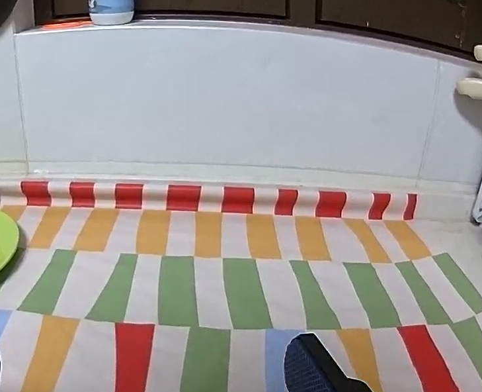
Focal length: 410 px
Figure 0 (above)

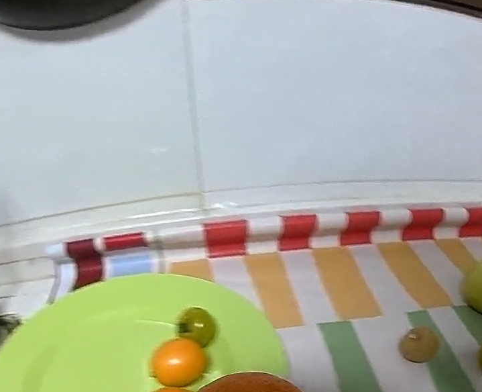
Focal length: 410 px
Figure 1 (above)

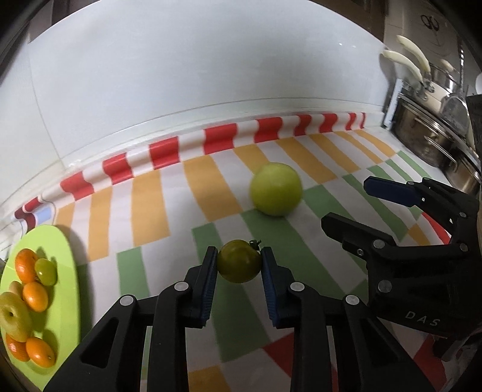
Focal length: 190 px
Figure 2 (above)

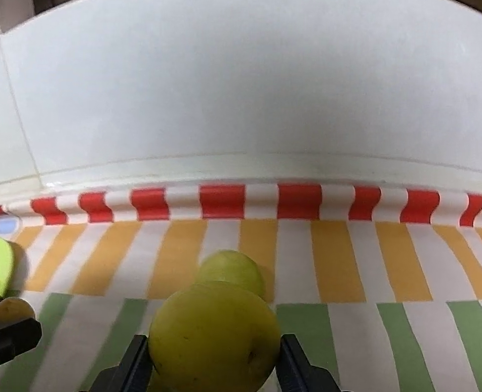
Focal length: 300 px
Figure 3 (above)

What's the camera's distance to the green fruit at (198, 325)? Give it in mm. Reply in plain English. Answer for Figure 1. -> About 276 millimetres from the camera.
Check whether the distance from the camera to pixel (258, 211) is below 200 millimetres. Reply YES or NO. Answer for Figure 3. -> NO.
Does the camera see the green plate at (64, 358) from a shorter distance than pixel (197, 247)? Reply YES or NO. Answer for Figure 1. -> YES.
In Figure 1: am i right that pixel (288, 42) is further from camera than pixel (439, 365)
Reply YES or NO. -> YES.
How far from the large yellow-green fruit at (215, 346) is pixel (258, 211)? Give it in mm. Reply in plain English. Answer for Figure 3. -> I'd say 220 millimetres.
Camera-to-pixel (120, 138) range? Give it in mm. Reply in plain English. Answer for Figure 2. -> It's roughly 191 millimetres from the lens.
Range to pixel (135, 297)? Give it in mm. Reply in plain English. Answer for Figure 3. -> Around 219 millimetres.
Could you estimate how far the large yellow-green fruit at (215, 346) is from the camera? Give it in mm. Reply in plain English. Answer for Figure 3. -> Its depth is about 88 millimetres.
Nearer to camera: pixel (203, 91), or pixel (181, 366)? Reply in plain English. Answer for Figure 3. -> The nearer one is pixel (181, 366).
